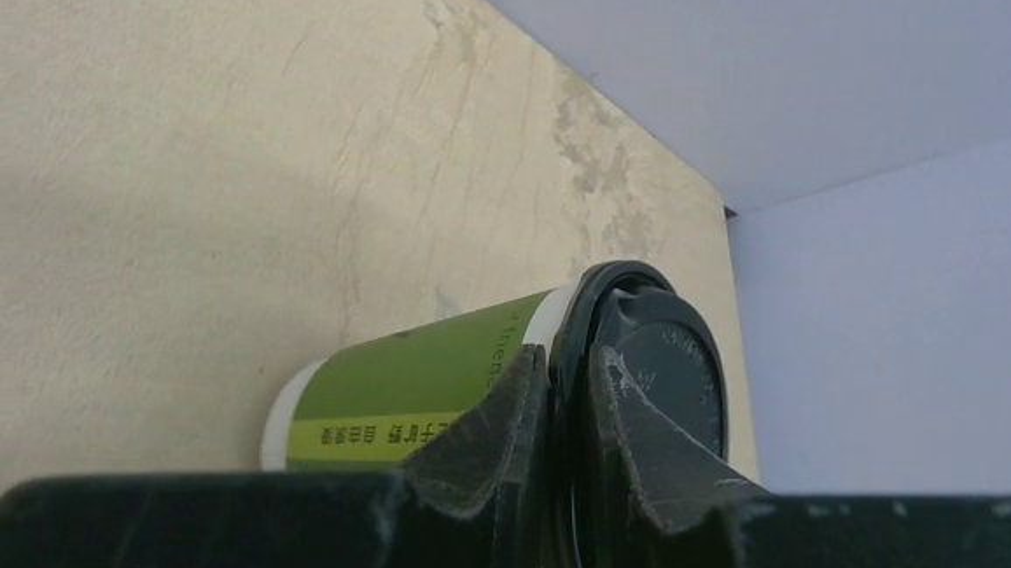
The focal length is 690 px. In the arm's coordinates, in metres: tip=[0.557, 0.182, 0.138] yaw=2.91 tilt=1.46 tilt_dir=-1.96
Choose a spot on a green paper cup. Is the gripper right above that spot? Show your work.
Green paper cup: pixel (422, 380)
Spot straight below the gripper: (429, 397)
Gap right in the picture ≈ -0.005 m
Gap up in the picture ≈ 0.003 m
Picture right, in the arm's axes = (cos(yaw), sin(yaw)) = (cos(2.91), sin(2.91)) = (-0.973, 0.230)
Picture up, in the arm's axes = (-sin(yaw), cos(yaw)) = (-0.230, -0.973)
Move = gap right × picture right + gap up × picture up = -0.005 × (-0.973, 0.230) + 0.003 × (-0.230, -0.973) = (0.004, -0.004) m
Target = tip + move = (0.557, 0.182) + (0.004, -0.004) = (0.561, 0.178) m
Distance to move = √(0.004² + (-0.004)²) = 0.006 m
Lined up (within 0.02 m)? 0.006 < 0.02, so yes
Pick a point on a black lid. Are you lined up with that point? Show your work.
Black lid: pixel (674, 390)
Spot straight below the gripper: (429, 397)
Gap right in the picture ≈ 0.030 m
Gap up in the picture ≈ 0.000 m
Picture right, in the arm's axes = (cos(yaw), sin(yaw)) = (cos(2.91), sin(2.91)) = (-0.973, 0.230)
Picture up, in the arm's axes = (-sin(yaw), cos(yaw)) = (-0.230, -0.973)
Move = gap right × picture right + gap up × picture up = 0.030 × (-0.973, 0.230) + 0.000 × (-0.230, -0.973) = (-0.029, 0.007) m
Target = tip + move = (0.557, 0.182) + (-0.029, 0.007) = (0.528, 0.189) m
Distance to move = √((-0.029)² + 0.007²) = 0.030 m
Lined up (within 0.02 m)? 0.030 ≥ 0.02, so no
